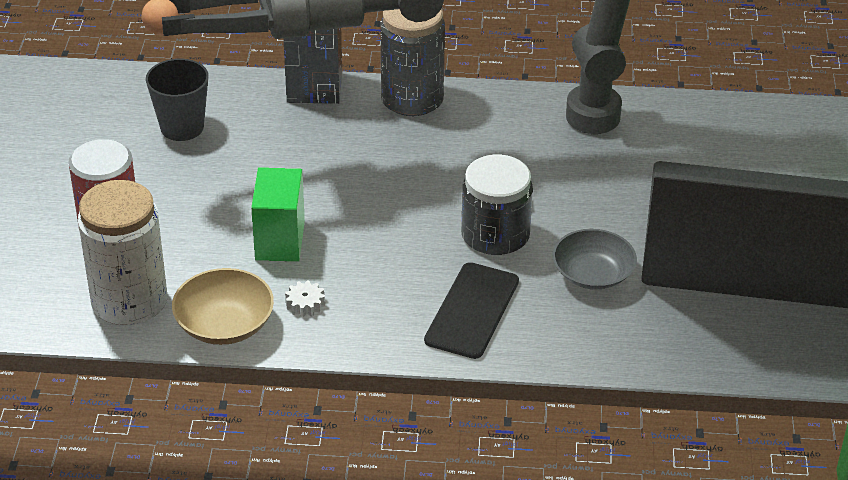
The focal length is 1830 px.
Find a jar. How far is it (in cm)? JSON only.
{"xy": [412, 63], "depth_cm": 231.9}
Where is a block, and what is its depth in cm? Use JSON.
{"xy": [278, 214], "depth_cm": 212.4}
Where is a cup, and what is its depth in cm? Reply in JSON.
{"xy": [179, 97], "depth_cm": 228.0}
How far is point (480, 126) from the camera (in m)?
2.37
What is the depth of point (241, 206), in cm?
224.8
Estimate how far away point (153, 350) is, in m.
2.06
